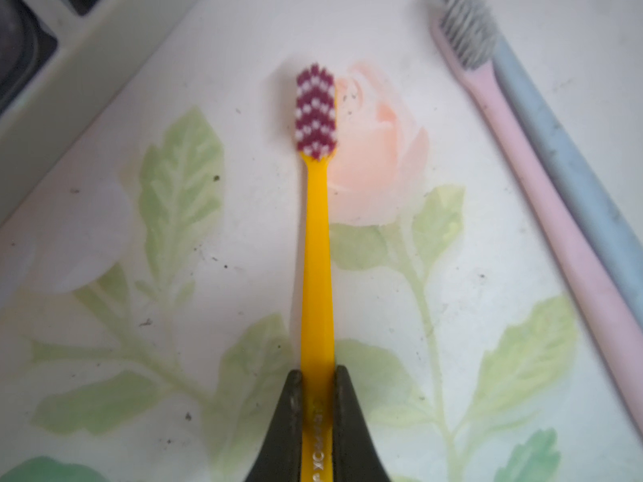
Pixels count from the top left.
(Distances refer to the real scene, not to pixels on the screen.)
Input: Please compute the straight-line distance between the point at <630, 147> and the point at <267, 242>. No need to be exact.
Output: 130 mm
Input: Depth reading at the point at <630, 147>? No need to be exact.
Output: 95 mm
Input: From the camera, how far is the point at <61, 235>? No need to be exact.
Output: 91 mm
